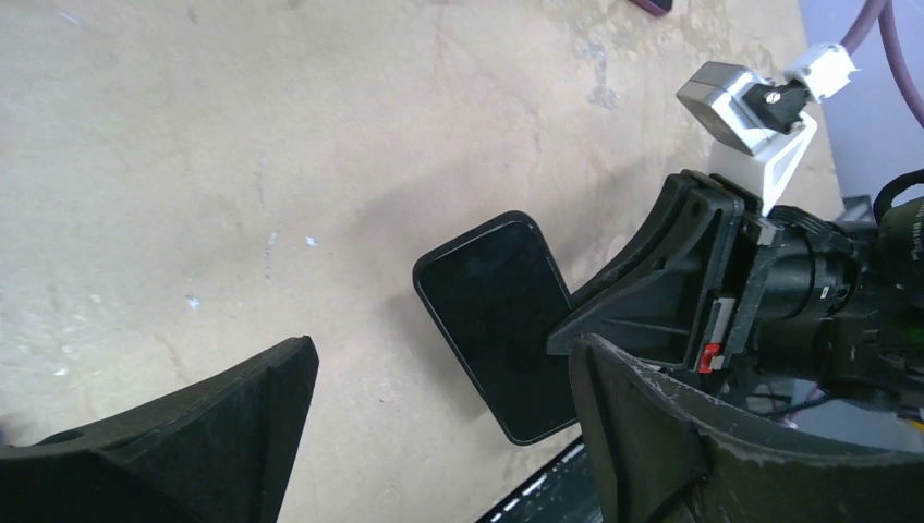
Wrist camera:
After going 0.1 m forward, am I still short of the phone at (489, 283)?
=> no
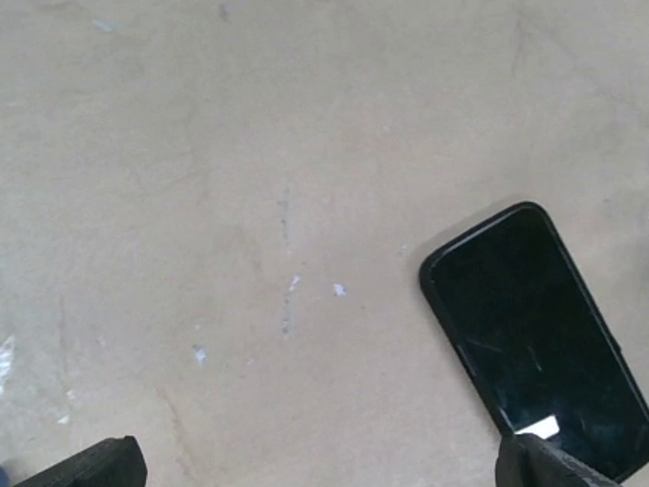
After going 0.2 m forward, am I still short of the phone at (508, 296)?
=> no
